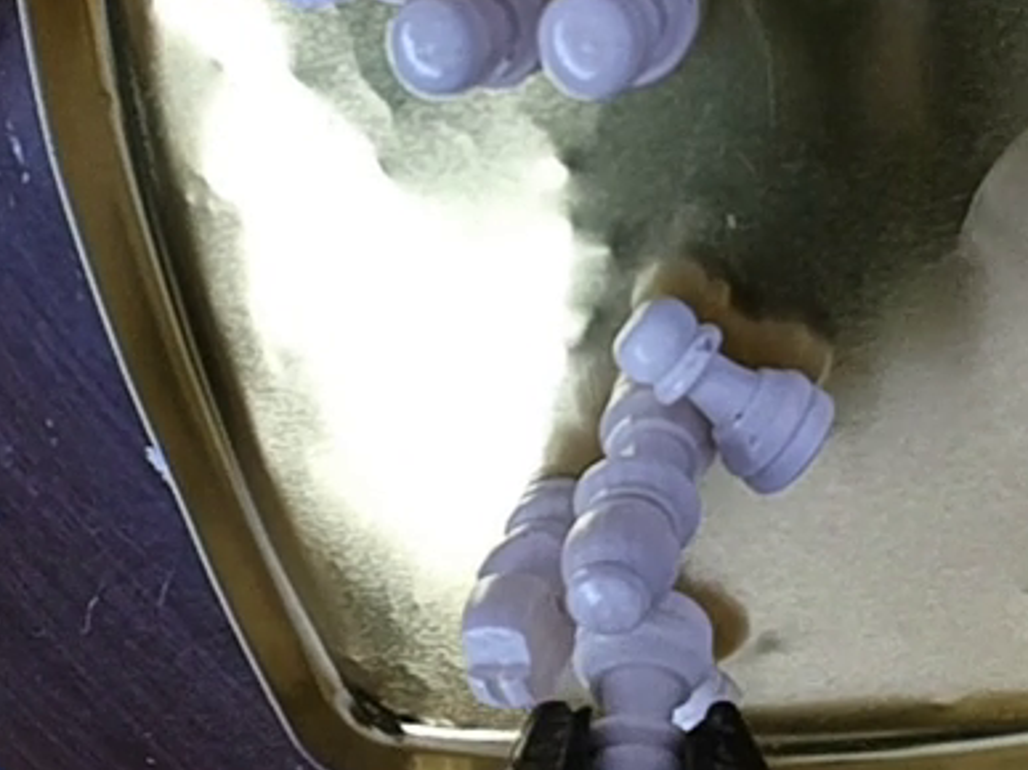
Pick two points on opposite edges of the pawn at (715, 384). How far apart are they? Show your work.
Physical size ≈ 2.8 cm
Edges: (631, 322), (814, 459)
Size in the image = √((814 − 631)² + (459 − 322)²) = 229 px
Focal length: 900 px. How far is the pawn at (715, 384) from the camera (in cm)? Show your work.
Distance = focal length × physical size ÷ size in the image = 900 × 2.8 ÷ 229 = 11.0 cm
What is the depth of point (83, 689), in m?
0.18
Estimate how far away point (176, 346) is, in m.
0.13
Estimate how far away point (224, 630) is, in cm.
15.8
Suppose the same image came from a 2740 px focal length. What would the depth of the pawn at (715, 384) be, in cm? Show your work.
Distance = focal length × physical size ÷ size in the image = 2740 × 2.8 ÷ 229 = 33.5 cm
